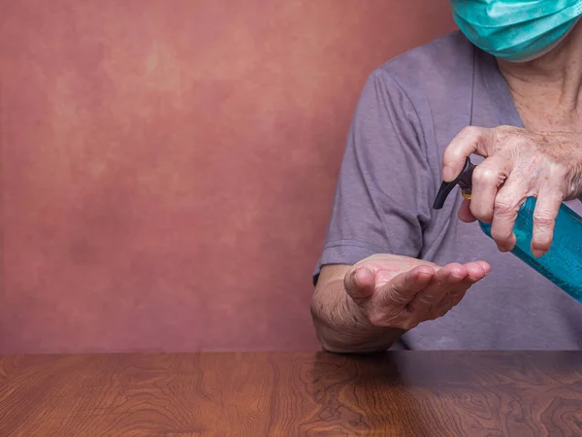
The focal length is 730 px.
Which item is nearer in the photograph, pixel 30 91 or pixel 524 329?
pixel 524 329

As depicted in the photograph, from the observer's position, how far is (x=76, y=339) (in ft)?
5.43

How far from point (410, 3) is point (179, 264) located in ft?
2.61

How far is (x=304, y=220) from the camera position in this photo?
1.67 m

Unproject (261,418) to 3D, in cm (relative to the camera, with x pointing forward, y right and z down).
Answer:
(73, -3, 20)

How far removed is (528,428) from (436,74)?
718 millimetres

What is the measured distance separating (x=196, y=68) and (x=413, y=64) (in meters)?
0.54

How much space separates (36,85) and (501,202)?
1164 mm

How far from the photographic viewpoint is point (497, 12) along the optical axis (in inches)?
42.8

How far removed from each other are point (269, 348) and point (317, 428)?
1001 millimetres

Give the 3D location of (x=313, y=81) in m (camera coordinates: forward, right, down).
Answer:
(1.64, 0.05, -0.31)

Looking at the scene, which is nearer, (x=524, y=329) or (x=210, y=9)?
(x=524, y=329)

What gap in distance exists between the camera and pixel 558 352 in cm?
98

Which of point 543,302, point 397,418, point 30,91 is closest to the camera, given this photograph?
point 397,418

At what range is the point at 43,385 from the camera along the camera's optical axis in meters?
0.84

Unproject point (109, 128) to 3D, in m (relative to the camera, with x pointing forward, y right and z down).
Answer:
(1.60, -0.40, -0.20)

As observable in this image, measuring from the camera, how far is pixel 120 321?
5.43 ft

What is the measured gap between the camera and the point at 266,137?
163cm

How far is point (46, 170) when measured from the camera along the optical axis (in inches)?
63.0

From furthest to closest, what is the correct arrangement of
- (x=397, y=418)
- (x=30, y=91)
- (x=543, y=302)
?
(x=30, y=91), (x=543, y=302), (x=397, y=418)

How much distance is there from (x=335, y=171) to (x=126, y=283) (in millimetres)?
536

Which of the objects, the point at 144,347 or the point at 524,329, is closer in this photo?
the point at 524,329

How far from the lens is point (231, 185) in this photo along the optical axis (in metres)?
1.64
